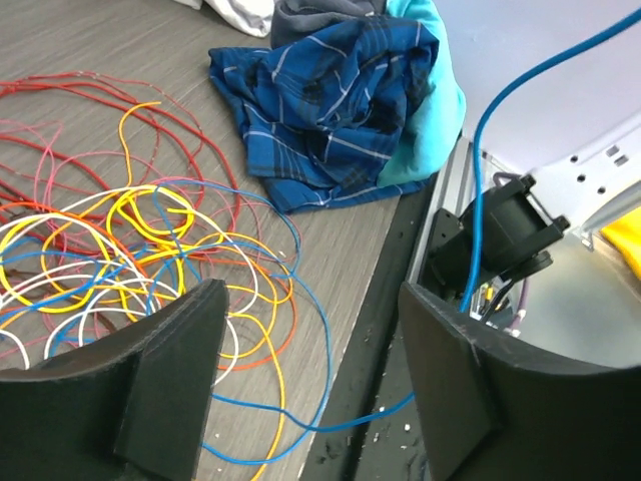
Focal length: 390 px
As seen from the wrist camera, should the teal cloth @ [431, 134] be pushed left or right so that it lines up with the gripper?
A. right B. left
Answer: B.
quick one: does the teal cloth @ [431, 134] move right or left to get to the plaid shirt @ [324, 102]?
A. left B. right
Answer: A.
